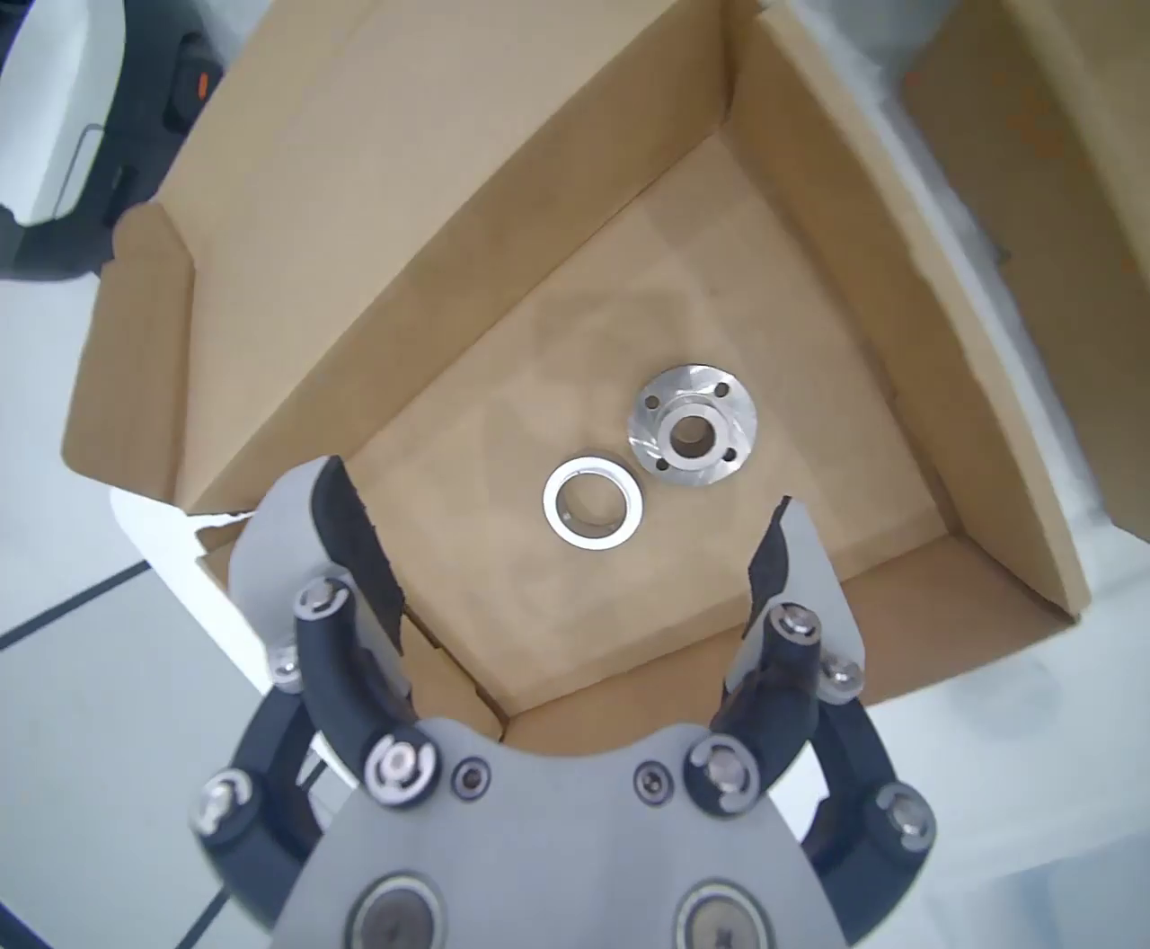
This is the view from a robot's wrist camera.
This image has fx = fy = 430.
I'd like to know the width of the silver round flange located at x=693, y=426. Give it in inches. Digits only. 2.2
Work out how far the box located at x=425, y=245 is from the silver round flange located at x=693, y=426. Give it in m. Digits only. 0.129
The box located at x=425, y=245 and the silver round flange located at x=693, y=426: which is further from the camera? silver round flange
